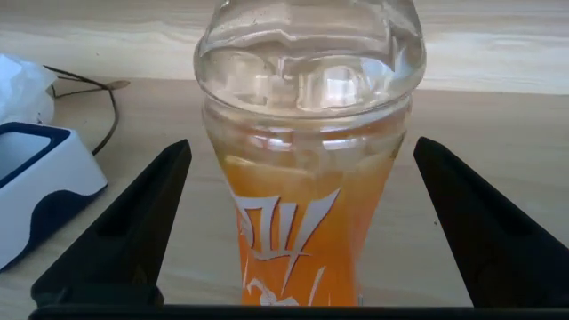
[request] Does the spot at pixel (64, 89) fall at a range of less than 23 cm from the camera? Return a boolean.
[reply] False
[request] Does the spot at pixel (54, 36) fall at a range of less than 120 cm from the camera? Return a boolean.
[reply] True
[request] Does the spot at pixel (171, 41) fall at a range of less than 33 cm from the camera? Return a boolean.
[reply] False
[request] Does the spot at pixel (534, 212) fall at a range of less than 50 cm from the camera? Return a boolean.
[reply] True
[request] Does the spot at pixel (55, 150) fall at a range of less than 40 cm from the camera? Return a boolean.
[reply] True
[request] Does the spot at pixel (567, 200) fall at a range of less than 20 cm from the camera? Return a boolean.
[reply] False
